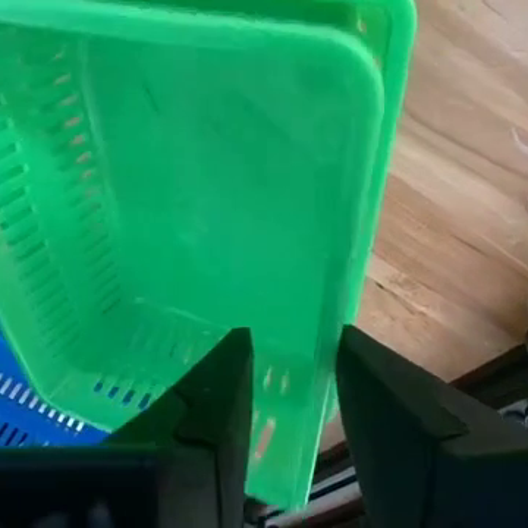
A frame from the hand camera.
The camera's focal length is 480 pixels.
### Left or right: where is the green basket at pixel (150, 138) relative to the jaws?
left

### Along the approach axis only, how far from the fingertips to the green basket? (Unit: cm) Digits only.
7.1

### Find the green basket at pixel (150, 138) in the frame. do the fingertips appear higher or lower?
lower

